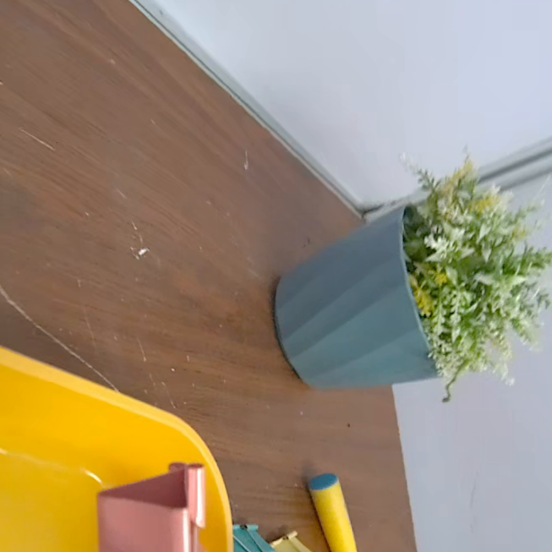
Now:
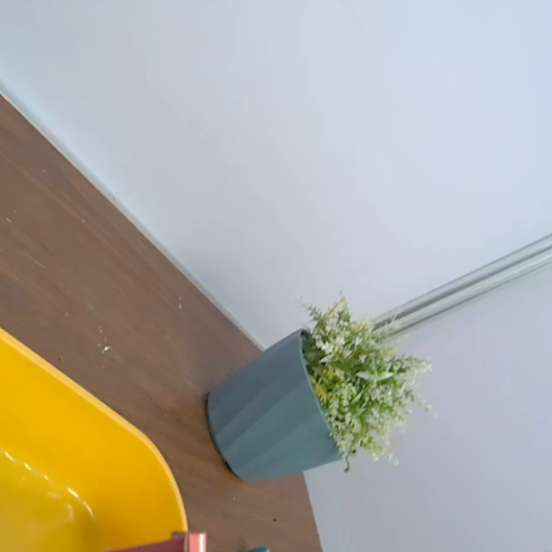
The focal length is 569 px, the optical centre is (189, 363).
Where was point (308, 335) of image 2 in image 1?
[413, 214]
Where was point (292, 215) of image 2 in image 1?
[408, 29]
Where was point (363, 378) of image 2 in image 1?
[484, 282]
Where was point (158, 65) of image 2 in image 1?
out of view
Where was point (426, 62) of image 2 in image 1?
out of view
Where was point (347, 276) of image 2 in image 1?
[473, 111]
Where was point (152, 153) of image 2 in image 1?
out of view
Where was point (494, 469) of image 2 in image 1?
out of view
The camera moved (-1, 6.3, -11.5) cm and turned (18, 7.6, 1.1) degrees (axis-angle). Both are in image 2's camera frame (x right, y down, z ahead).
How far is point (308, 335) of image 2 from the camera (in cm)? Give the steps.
In image 1: (413, 214)
Lens distortion: small, but non-square pixels can throw off triangulation
Depth ≈ 59.4 cm
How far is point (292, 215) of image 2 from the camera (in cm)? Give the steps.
In image 1: (408, 29)
Lens distortion: small, but non-square pixels can throw off triangulation
Depth ≈ 70.0 cm
